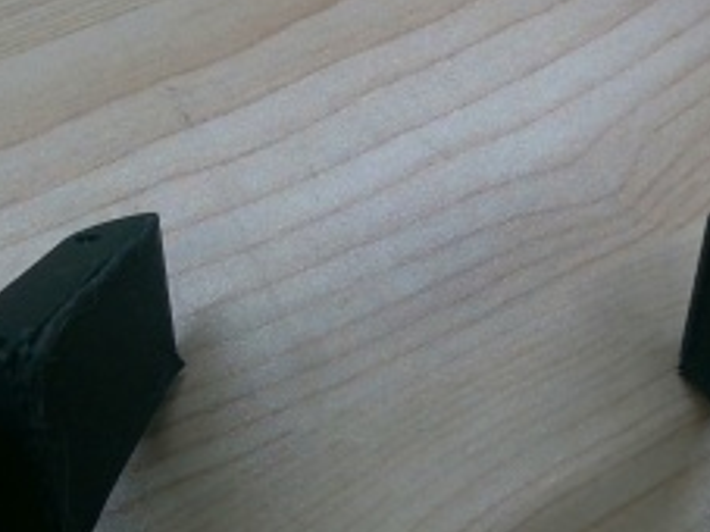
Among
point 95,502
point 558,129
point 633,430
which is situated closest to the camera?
point 95,502

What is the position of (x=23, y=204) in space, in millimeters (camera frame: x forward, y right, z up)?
(113, -54, 10)

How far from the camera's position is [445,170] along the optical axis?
0.12 meters

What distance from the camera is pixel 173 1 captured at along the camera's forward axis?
0.13 meters

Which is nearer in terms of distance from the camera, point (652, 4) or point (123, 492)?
point (123, 492)

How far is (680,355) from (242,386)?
2.63 inches

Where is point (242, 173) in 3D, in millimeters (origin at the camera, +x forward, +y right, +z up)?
(116, -19, 15)

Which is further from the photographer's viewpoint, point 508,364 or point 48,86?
point 48,86

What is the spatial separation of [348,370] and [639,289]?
4.8 centimetres

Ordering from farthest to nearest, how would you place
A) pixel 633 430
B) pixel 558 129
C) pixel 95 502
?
1. pixel 558 129
2. pixel 633 430
3. pixel 95 502

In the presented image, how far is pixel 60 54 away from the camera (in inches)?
4.97

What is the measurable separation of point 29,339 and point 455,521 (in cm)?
5.9

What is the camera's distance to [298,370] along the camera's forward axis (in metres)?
0.10

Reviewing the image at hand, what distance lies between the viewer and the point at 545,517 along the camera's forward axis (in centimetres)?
9.2

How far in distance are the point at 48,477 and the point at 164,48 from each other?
0.09m

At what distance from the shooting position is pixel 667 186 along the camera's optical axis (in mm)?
114

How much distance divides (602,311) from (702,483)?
0.094ft

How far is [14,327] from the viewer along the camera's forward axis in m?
0.07

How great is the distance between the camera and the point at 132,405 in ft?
0.28

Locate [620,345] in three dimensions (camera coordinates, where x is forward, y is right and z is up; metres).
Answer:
(0.102, 0.041, -0.012)

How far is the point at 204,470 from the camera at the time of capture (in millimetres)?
96

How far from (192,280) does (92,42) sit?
0.174ft

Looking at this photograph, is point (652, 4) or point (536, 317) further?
point (652, 4)
